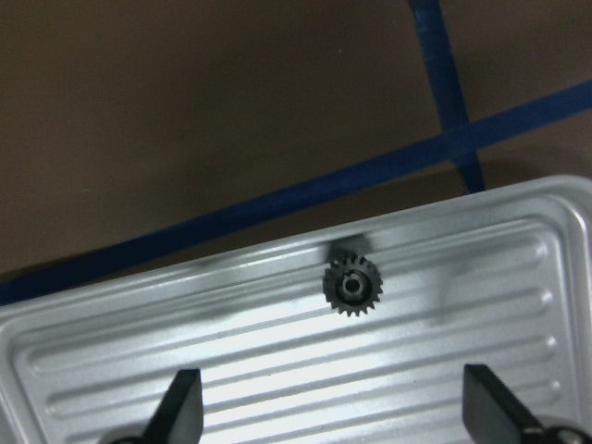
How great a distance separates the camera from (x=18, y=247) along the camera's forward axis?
165 mm

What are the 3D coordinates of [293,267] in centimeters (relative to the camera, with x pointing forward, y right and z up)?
(16.4, -0.2, -1.7)

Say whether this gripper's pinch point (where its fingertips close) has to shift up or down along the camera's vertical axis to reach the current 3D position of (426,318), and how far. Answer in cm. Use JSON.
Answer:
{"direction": "up", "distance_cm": 2.0}

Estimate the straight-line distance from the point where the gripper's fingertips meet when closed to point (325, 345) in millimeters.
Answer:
14

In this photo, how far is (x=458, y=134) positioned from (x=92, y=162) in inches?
5.29

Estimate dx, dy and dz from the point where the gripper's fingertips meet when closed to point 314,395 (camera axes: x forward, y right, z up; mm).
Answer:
(16, -5, -13)

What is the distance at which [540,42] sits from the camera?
0.150m

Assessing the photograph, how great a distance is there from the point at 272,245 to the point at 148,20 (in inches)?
3.56

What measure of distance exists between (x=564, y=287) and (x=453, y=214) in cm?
5.4

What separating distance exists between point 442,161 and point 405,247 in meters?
0.034

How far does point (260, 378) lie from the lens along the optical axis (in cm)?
17.5

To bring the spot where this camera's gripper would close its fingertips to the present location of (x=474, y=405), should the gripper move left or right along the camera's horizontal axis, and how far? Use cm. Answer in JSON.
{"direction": "right", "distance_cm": 4.4}

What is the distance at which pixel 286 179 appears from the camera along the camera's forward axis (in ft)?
0.523

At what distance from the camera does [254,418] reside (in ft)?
0.586

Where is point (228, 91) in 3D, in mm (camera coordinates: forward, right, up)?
(154, -25, 47)

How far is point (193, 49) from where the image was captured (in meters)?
0.151

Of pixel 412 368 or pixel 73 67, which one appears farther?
pixel 412 368

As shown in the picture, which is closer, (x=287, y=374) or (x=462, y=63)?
(x=462, y=63)

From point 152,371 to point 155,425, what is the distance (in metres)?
0.067

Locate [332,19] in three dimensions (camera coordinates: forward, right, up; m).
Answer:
(0.149, 0.012, 0.070)

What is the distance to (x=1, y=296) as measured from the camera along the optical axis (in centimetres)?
16.9

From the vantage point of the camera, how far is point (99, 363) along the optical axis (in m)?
0.173

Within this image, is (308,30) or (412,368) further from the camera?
(412,368)

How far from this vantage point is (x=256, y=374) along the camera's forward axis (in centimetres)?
17.4

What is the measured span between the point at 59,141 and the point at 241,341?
102mm
